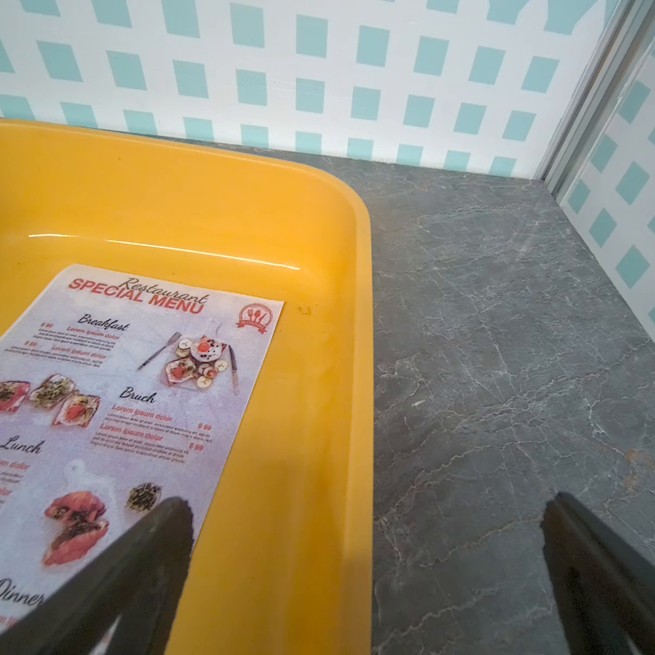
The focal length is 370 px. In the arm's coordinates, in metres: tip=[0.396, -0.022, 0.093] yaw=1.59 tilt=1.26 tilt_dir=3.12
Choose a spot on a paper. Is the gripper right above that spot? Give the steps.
Paper: pixel (88, 421)
Spot straight below the gripper: (361, 544)
Error right in the image: about -0.126 m
Error up in the image: about 0.060 m
Image right, in the arm's axes = (cos(yaw), sin(yaw)) = (cos(1.59), sin(1.59)) = (-0.019, 1.000)
Image up, in the arm's axes = (-sin(yaw), cos(yaw)) = (-1.000, -0.019)
Move = error right * image right + error up * image up = -0.126 * (-0.019, 1.000) + 0.060 * (-1.000, -0.019) = (-0.058, -0.127) m
New position = tip + move = (0.396, -0.022) + (-0.058, -0.127) = (0.338, -0.149) m
Distance to move = sqrt((-0.058)^2 + (-0.127)^2) = 0.140 m
Lined up (within 0.02 m)? 0.140 >= 0.02, so no
